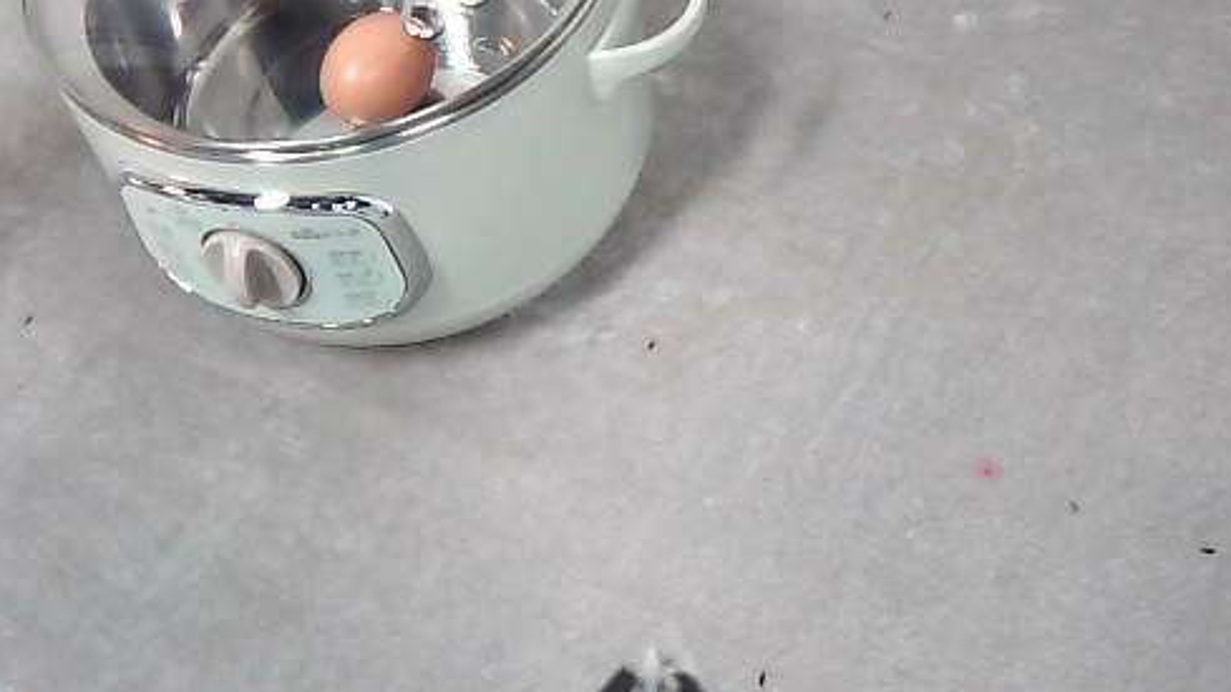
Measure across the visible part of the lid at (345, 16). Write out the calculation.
True size ≈ 21.6 cm
Edges: (26, 16), (580, 16)
Size in pixels = 580 - 26 = 554 px
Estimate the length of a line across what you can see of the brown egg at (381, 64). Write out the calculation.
True size ≈ 4.6 cm
Edges: (340, 114), (408, 33)
Size in pixels = √((408 - 340)² + (114 - 33)²) = 106 px
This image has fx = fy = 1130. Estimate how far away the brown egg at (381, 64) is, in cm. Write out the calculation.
Distance from the camera = focal length × true size / size in pixels = 1130 × 4.6 / 106 = 49.0 cm
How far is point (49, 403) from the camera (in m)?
0.516
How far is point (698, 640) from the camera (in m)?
0.448
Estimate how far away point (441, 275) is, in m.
0.456
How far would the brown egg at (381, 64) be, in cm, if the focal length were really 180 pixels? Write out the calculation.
Distance from the camera = focal length × true size / size in pixels = 180 × 4.6 / 106 = 7.8 cm
